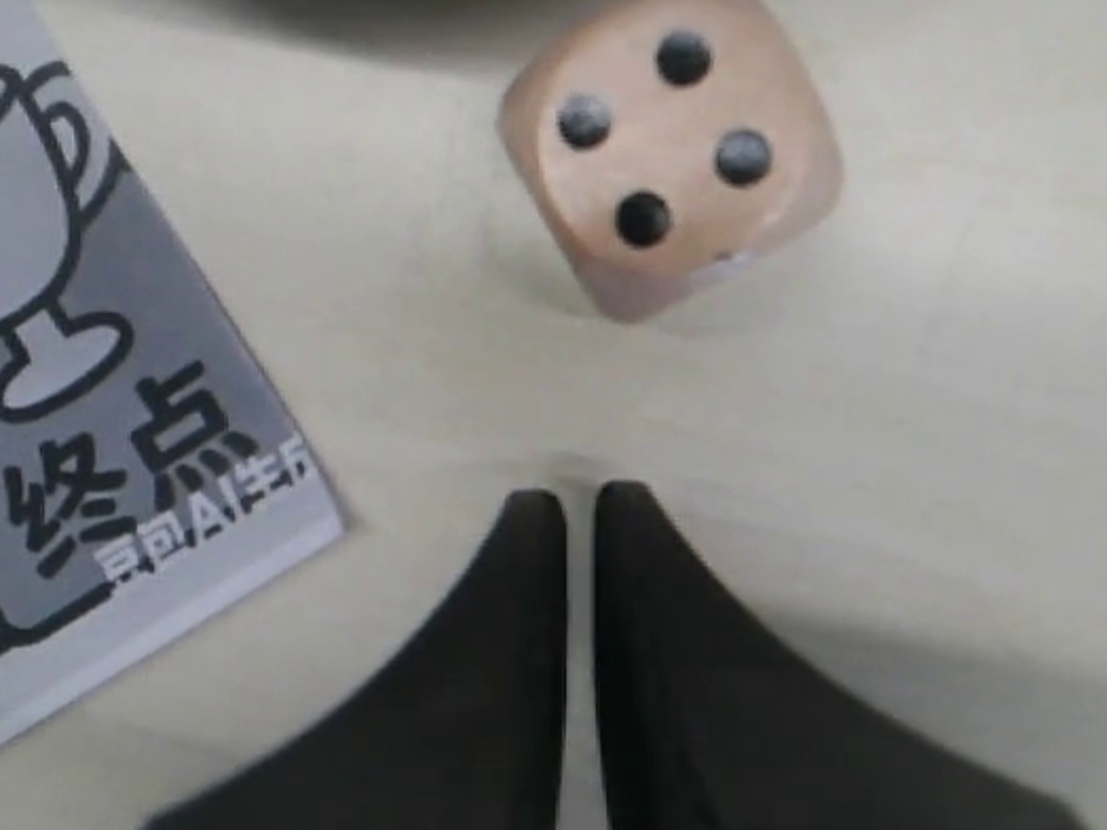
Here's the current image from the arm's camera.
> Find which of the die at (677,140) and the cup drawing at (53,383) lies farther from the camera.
the cup drawing
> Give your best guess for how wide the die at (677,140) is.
2.9 cm
